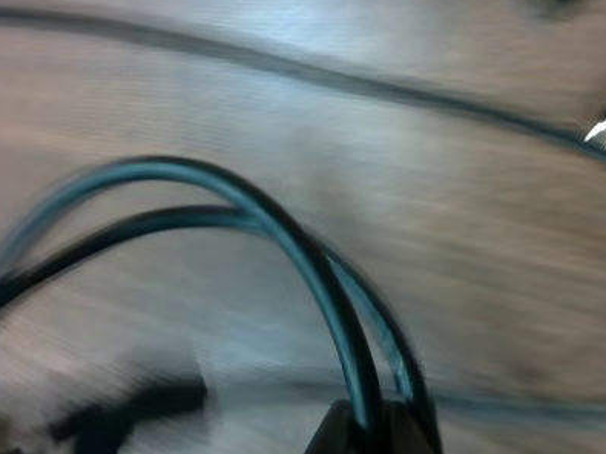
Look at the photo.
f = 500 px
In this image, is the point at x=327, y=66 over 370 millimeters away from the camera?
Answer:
no
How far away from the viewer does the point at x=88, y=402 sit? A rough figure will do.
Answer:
346 millimeters
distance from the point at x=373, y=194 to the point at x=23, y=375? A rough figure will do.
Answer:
312 millimeters
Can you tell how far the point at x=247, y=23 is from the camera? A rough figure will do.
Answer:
239 millimeters
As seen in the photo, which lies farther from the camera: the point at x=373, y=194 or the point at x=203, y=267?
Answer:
the point at x=203, y=267
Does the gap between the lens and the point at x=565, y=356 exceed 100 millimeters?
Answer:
yes
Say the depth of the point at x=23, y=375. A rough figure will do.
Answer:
384 millimeters
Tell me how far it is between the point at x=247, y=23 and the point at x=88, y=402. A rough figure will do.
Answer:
263 millimeters
